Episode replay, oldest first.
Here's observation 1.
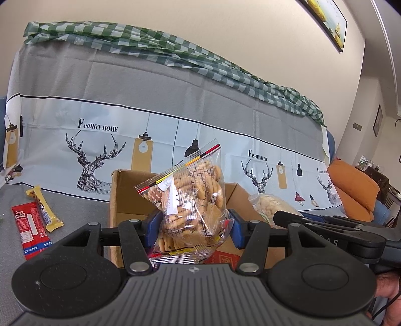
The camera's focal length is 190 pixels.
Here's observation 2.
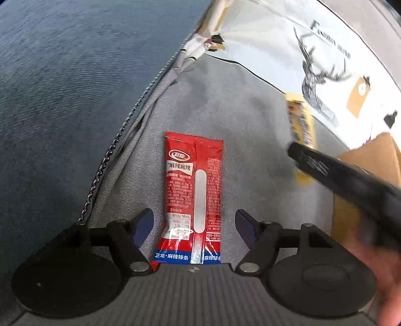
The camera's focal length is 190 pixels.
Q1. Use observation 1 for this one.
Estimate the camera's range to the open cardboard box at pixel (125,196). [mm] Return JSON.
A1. {"value_mm": 343}

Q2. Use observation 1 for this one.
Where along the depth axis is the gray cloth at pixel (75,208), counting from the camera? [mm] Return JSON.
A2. {"value_mm": 343}

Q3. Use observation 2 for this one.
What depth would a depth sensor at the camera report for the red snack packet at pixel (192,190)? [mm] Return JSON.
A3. {"value_mm": 173}

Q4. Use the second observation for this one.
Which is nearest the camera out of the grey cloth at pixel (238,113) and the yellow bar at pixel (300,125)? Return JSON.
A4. {"value": "yellow bar"}

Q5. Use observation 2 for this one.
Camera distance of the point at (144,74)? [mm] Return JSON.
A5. {"value_mm": 136}

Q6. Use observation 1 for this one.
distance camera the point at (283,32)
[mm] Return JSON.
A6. {"value_mm": 776}

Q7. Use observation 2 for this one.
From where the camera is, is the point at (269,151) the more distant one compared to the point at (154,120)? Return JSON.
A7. {"value": true}

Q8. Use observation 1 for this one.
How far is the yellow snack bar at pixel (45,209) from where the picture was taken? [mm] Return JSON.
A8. {"value_mm": 267}

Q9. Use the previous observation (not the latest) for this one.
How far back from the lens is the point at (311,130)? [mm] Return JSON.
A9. {"value_mm": 978}

